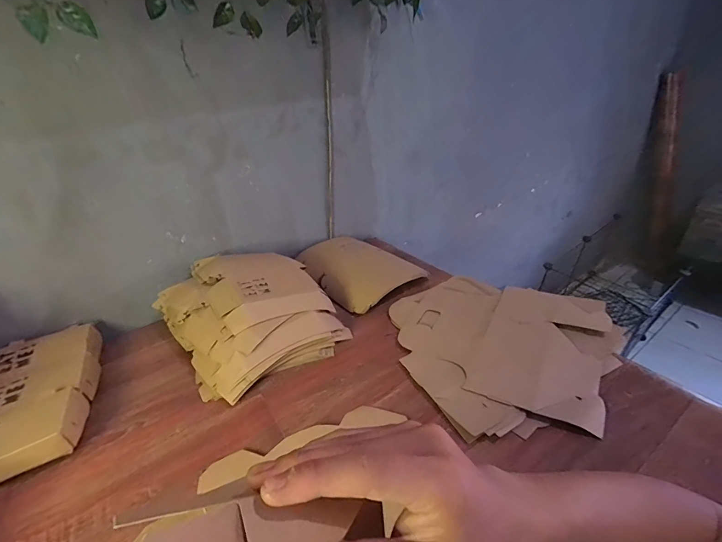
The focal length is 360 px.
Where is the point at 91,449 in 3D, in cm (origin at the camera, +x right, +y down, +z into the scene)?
(-37.7, 25.0, 49.6)

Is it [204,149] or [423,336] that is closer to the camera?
[423,336]

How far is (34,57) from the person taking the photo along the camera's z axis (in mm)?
526

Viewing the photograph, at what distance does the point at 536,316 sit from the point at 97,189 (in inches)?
31.09

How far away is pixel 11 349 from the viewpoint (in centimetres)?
62.4

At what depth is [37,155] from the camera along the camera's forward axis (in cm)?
57.9

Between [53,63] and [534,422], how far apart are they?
86.0 centimetres

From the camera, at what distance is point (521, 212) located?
1.492 metres

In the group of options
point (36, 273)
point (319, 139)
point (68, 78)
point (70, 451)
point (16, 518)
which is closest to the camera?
point (16, 518)

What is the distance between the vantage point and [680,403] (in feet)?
1.495

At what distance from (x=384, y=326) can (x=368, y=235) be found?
0.450 metres

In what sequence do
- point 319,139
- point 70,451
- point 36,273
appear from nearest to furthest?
point 70,451, point 36,273, point 319,139

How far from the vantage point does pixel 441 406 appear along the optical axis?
484mm

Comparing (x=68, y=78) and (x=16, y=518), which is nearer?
(x=16, y=518)

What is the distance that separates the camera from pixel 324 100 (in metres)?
0.793

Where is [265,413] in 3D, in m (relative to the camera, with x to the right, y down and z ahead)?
(-0.137, 0.205, 0.511)

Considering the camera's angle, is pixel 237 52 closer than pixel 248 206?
Yes

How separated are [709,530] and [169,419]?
601 millimetres

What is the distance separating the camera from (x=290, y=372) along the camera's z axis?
58.1cm

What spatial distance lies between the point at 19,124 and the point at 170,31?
0.924 feet

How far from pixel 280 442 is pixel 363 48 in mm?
823

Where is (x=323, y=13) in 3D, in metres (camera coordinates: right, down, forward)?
(-0.078, -0.531, 0.735)

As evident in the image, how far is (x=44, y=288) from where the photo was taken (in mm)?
640
